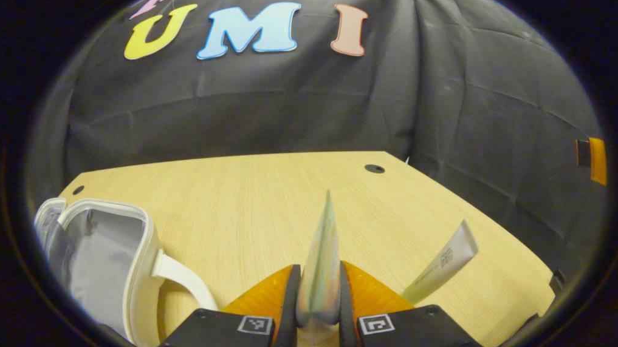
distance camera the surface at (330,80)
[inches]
27.9 in
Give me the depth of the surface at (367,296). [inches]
3.1 in
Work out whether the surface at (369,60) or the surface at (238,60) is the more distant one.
the surface at (369,60)
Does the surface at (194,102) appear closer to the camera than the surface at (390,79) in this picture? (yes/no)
yes
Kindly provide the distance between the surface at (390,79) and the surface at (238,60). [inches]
25.0 in
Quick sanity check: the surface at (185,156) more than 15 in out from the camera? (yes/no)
yes
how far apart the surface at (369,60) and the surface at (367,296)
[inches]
36.0 in
